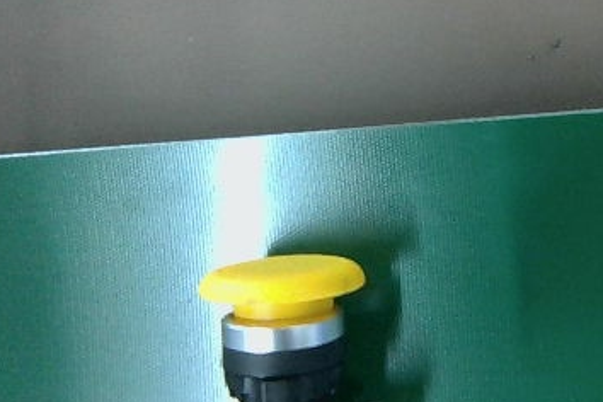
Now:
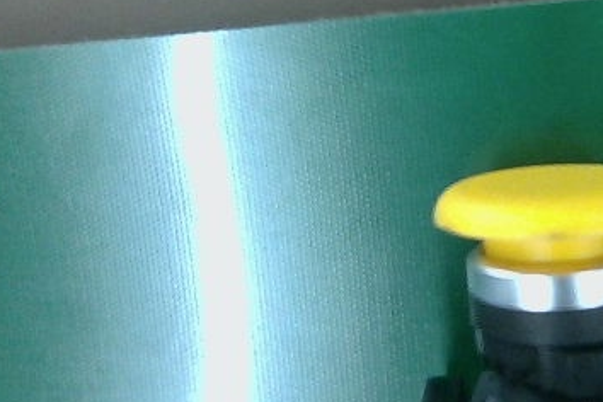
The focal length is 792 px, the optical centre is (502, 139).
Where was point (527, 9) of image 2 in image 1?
[583, 118]
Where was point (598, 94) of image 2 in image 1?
out of view
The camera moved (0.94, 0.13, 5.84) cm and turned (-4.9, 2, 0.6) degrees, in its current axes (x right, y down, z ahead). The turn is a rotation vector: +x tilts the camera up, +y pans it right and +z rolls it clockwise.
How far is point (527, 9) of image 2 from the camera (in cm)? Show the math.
Match in image 1: (583, 118)
Lens distortion: small
With the camera's turn undone = (583, 118) rotated by (4.9, -2, -0.6) degrees = (555, 49)
Disparity in y = 49 - 9 = 40 px
Pixels from centre = 49 - 139 = -90 px
Depth = (focal length × move down - pixels from centre × move ahead) / disparity = (792 × 0.13 - (-90) × 5.84) / 40 = (102.96 - (-525.6)) / 40 = 628.56 / 40 = 15.7 cm
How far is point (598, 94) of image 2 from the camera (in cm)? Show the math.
Match in image 1: out of view, so can't triangulate
Depth by eye ≈ 15.3 cm
